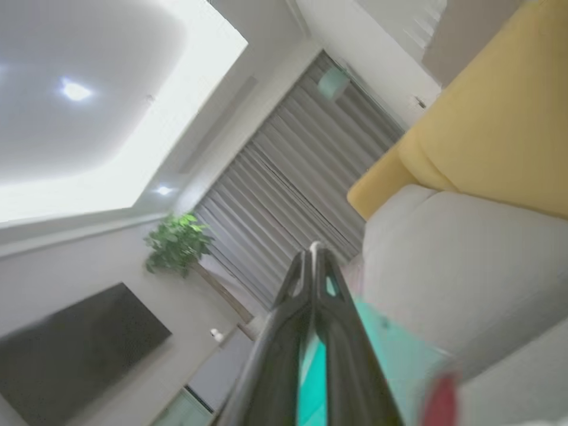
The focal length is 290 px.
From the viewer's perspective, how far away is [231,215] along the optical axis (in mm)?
4092

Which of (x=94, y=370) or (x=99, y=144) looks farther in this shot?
(x=99, y=144)

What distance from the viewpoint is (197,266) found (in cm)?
365.0

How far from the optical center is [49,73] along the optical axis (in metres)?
1.998

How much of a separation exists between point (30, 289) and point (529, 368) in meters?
3.031

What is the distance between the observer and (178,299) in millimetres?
3228

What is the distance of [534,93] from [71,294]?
310.9cm

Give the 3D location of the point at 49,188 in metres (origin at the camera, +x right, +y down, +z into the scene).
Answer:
(-1.944, -0.200, 2.588)

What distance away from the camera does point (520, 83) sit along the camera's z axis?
41.4 cm

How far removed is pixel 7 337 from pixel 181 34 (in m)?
2.436

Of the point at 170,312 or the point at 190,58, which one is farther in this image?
the point at 170,312

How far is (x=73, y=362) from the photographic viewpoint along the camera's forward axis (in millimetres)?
2028

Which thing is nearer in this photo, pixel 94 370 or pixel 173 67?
pixel 94 370

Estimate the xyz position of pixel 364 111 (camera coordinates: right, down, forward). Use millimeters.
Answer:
(939, -1174, 3406)

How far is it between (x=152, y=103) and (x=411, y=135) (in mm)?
2222

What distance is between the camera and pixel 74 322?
2256 millimetres

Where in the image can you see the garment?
(394, 354)

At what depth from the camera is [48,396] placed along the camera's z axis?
5.825 ft
